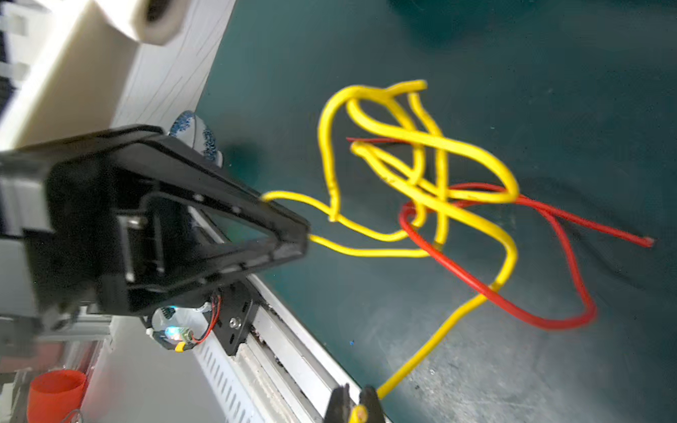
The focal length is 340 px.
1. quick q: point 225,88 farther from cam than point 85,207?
Yes
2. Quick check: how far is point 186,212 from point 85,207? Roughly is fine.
About 4 cm.
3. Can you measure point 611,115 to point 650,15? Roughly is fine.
Straight line: 5 cm.
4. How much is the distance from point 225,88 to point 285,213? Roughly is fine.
Close to 48 cm.
